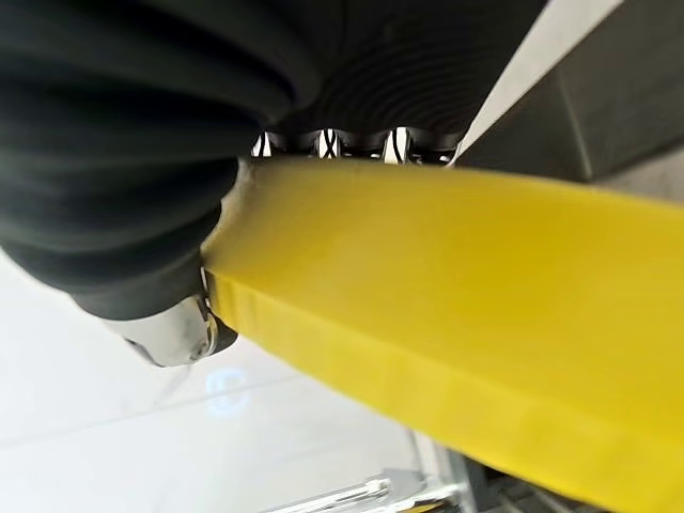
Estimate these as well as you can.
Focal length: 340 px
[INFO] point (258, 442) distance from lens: 46 centimeters
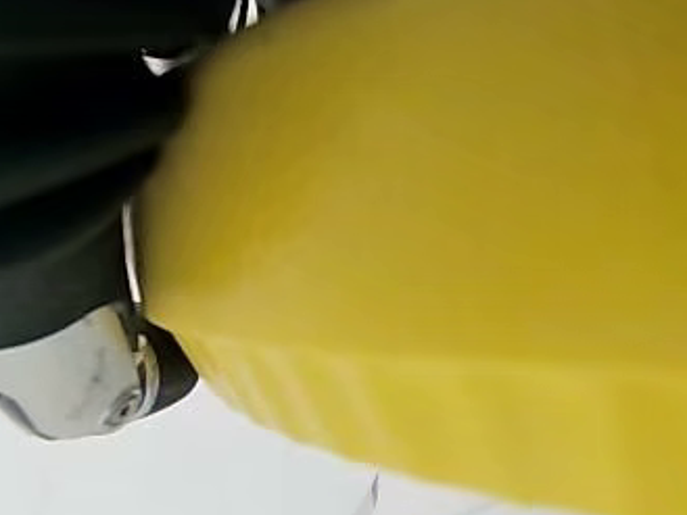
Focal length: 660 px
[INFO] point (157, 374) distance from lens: 10 centimeters
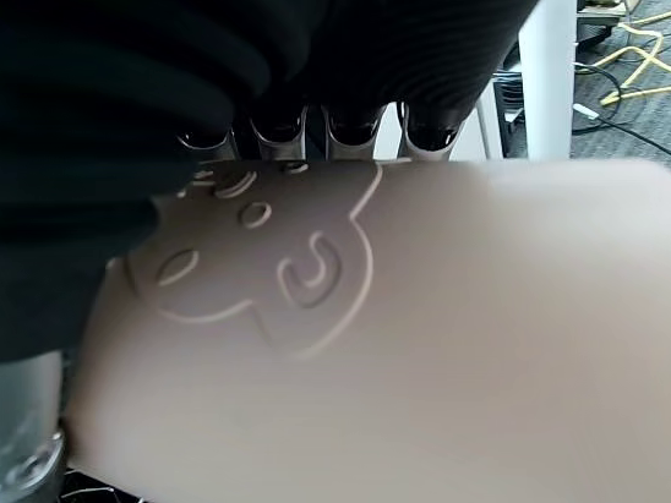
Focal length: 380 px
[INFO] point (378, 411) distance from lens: 7 centimeters
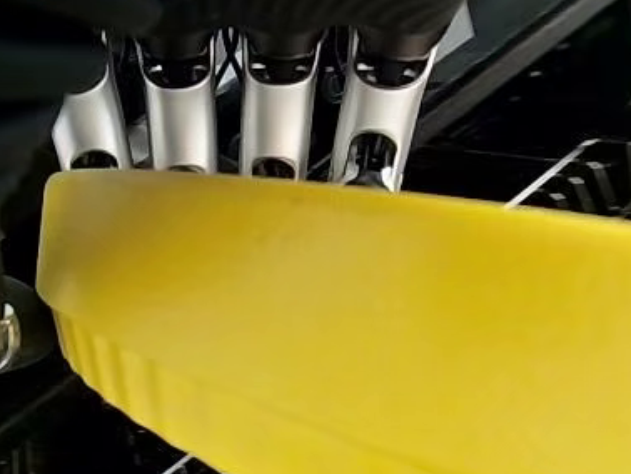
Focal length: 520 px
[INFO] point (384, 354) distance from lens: 7 centimeters
